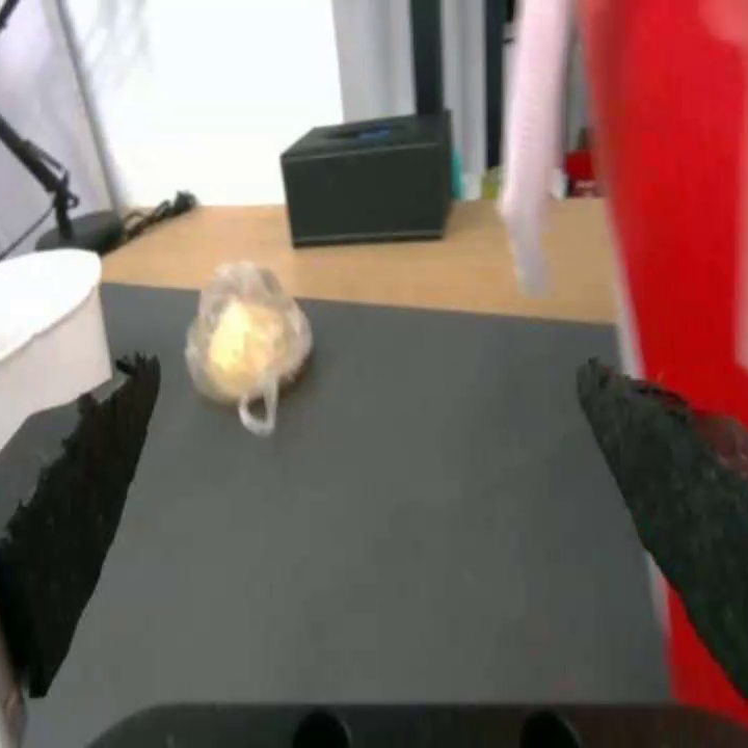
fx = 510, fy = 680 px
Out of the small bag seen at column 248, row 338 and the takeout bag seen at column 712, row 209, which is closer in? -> takeout bag
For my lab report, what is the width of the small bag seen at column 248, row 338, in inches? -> 4.1
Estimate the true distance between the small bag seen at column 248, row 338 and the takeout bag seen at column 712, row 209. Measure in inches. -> 13.4
